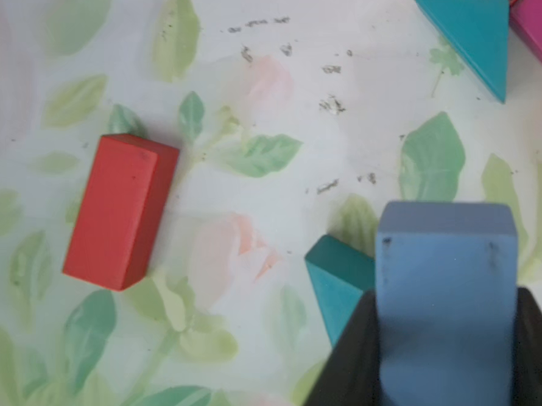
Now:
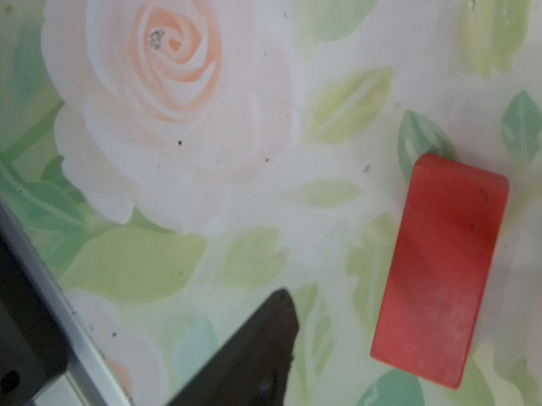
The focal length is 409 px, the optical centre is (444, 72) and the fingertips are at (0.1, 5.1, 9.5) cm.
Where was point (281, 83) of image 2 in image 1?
[28, 84]
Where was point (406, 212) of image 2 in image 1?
[93, 170]
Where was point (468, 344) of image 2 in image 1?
[135, 262]
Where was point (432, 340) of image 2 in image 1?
[105, 258]
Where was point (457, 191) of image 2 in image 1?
[127, 154]
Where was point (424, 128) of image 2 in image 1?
[127, 116]
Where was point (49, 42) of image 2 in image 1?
out of view
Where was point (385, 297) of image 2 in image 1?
[76, 229]
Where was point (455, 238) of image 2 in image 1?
[124, 186]
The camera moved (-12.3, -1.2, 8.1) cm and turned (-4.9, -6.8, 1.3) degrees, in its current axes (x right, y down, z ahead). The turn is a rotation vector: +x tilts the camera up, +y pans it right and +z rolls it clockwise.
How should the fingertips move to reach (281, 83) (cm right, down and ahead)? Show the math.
Same point in image 1: (28, 84)
Lens distortion: small
Corrected for the turn = (28, 84) rotated by (4.9, 6.8, -1.3) degrees = (116, 57)
Disparity in x = 116 - 281 = -165 px
Pixels from centre = 116 - 444 = -328 px
Depth = (focal length * move right - pixels from centre * move ahead) / disparity = (409 * (-12.3) - (-328) * 8.1) / (-165) = (-5030.7 - (-2656.8)) / (-165) = -2373.9 / (-165) = 14.4 cm
Right of the camera = (x - centre x) * depth / focal length = (281 - 444) * 14.4 / 409 = -5.7 cm
Down from the camera = (y - centre y) * depth / focal length = (83 - 72) * 14.4 / 409 = 0.4 cm
Offset = (right, down, depth) - fingertips = (-5.7, 0.4, 14.4) - (0.1, 5.1, 9.5) = (-5.8, -4.7, 4.9) cm
Would the fingertips close on that exact spot? no
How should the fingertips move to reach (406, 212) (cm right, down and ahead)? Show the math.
Same point in image 1: (93, 170)
Lens distortion: small
Corrected for the turn = (93, 170) rotated by (4.9, 6.8, -1.3) degrees = (176, 134)
Disparity in x = 176 - 406 = -230 px
Pixels from centre = 176 - 444 = -268 px
Depth = (focal length * move right - pixels from centre * move ahead) / disparity = (409 * (-12.3) - (-268) * 8.1) / (-230) = (-5030.7 - (-2170.8)) / (-230) = -2859.9 / (-230) = 12.4 cm
Right of the camera ~ -1.1 cm
Down from the camera ~ 3.9 cm
Offset = (right, down, depth) - fingertips = (-1.1, 3.9, 12.4) - (0.1, 5.1, 9.5) = (-1.2, -1.2, 2.9) cm
Would the fingertips close on that exact spot? no
